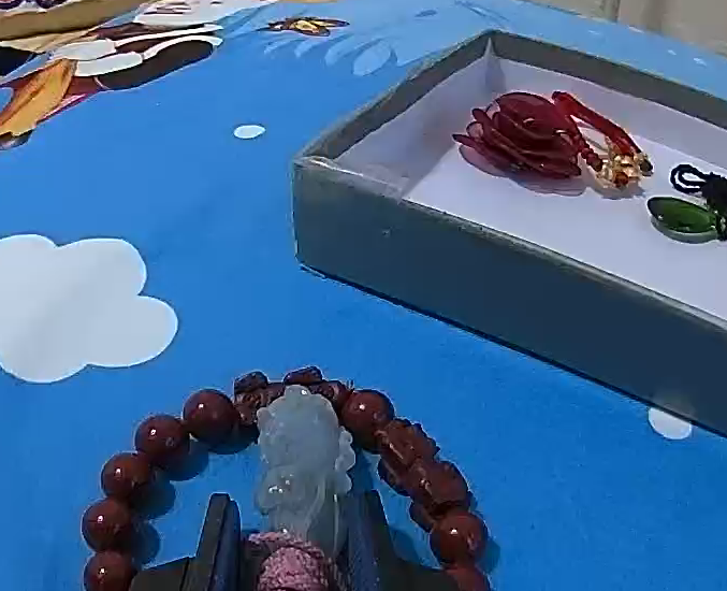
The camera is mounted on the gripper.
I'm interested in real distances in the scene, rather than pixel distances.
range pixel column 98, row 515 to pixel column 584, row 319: 11.7 centimetres.
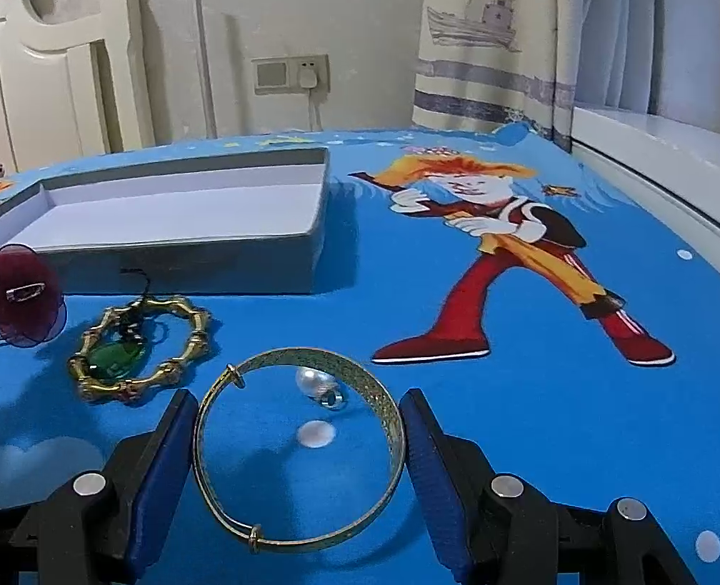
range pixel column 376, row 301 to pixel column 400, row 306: 1.2 centimetres.
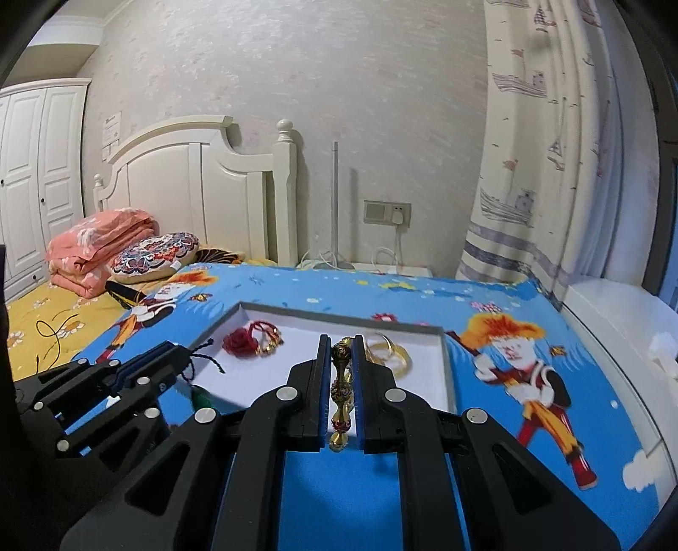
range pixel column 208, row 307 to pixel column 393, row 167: 77.4 centimetres.
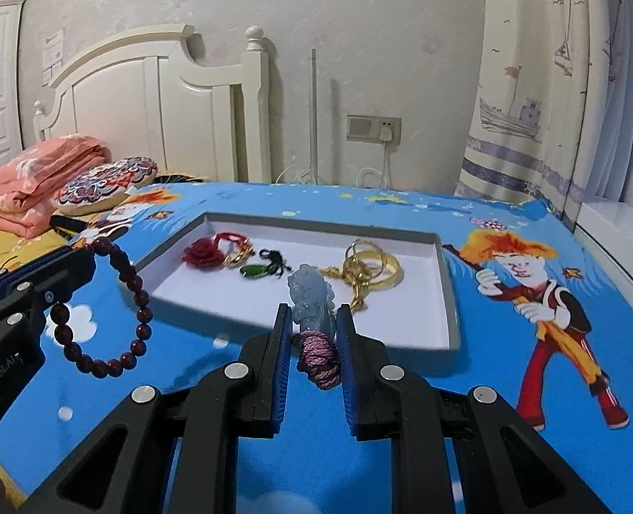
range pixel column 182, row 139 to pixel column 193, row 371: 104.7 centimetres.
